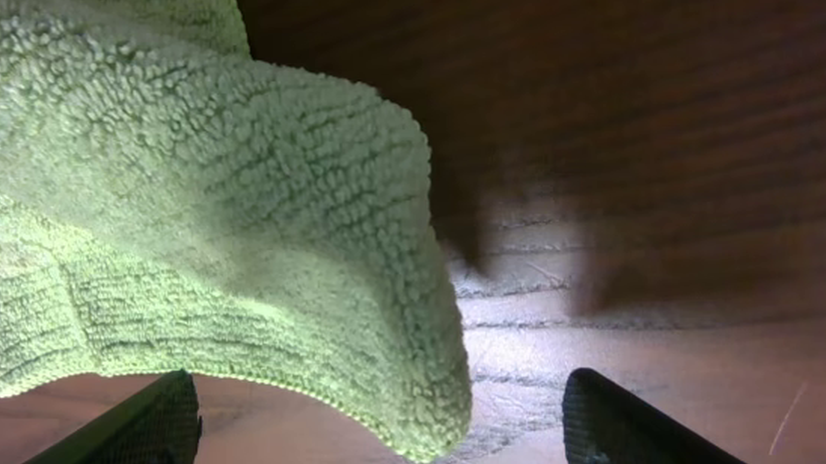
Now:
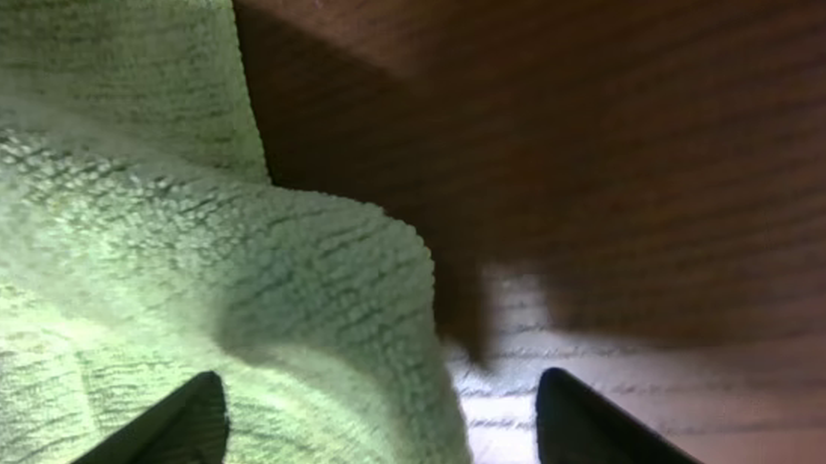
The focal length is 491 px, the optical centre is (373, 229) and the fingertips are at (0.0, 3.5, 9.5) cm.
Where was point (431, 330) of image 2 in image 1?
[427, 220]
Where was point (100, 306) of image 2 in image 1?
[67, 198]
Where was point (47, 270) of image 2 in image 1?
[4, 154]
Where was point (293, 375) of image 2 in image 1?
[279, 276]
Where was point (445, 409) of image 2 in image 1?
[439, 300]
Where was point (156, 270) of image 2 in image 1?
[122, 148]
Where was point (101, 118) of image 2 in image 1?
out of view
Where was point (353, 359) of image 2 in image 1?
[342, 244]
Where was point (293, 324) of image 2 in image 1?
[276, 206]
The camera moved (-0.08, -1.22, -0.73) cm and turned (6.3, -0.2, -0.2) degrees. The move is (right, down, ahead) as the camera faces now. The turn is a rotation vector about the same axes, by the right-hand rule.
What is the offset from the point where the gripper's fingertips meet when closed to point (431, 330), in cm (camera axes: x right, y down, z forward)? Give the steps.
In image 1: (427, 220)
Lens distortion: small
Corrected for the turn = (427, 220) rotated by (-6.3, 0.2, 0.2) degrees = (429, 274)
Parallax in y = 274 - 330 = -56 px
Pixels from centre = 274 - 229 = 45 px
Depth = (focal length · move down - pixels from centre · move ahead) / parallax = (491 · (-1.22) - 45 · (-0.73)) / (-56) = (-599.02 - (-32.85)) / (-56) = -566.17 / (-56) = 10.1 cm
Right of the camera = (x - centre x) · depth / focal length = (431 - 373) · 10.1 / 491 = 1.2 cm
Down from the camera = (y - centre y) · depth / focal length = (330 - 229) · 10.1 / 491 = 2.1 cm
From the fingertips = (right, down, depth) - fingertips = (1.2, 2.1, 10.1) - (0.0, 3.5, 9.5) = (1.2, -1.4, 0.6) cm
Between the fingers? maybe
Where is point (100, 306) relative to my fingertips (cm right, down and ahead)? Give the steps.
In image 1: (67, 198)
Lens distortion: small
Corrected for the turn = (67, 198) rotated by (-6.3, 0.2, 0.2) degrees = (70, 251)
Parallax in y = 251 - 306 = -55 px
Pixels from centre = 251 - 229 = 22 px
Depth = (focal length · move down - pixels from centre · move ahead) / parallax = (491 · (-1.22) - 22 · (-0.73)) / (-55) = (-599.02 - (-16.06)) / (-55) = -582.96 / (-55) = 10.6 cm
Right of the camera = (x - centre x) · depth / focal length = (100 - 373) · 10.6 / 491 = -5.9 cm
Down from the camera = (y - centre y) · depth / focal length = (306 - 229) · 10.6 / 491 = 1.7 cm
From the fingertips = (right, down, depth) - fingertips = (-5.9, 1.7, 10.6) - (0.0, 3.5, 9.5) = (-5.9, -1.8, 1.1) cm
Between the fingers? no
